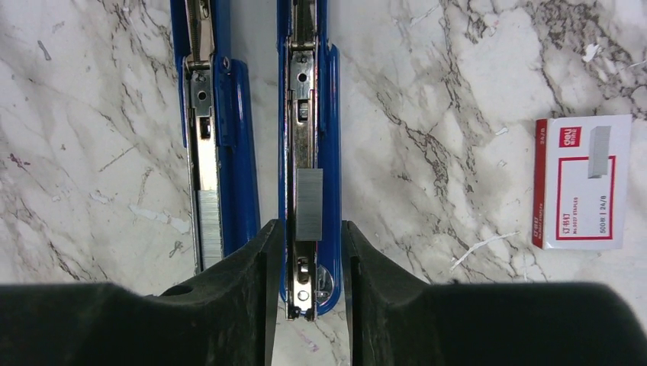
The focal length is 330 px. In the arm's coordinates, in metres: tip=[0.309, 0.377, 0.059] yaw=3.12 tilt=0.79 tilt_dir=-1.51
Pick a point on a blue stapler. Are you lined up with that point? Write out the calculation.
Blue stapler: at (214, 83)
Spot straight below the gripper: (317, 220)
Gap right in the image: about -0.049 m
Gap up in the image: about 0.067 m
Image right, in the arm's axes = (cos(yaw), sin(yaw)) = (cos(3.12), sin(3.12)) = (-1.000, 0.022)
Image up, in the arm's axes = (-sin(yaw), cos(yaw)) = (-0.022, -1.000)
Move = gap right * image right + gap up * image up = -0.049 * (-1.000, 0.022) + 0.067 * (-0.022, -1.000) = (0.048, -0.068) m
Target = tip + move = (0.309, 0.377) + (0.048, -0.068) = (0.357, 0.309) m
Length of the move = sqrt(0.048^2 + (-0.068)^2) = 0.083 m
Lined up (within 0.02 m)? 0.083 >= 0.02, so no
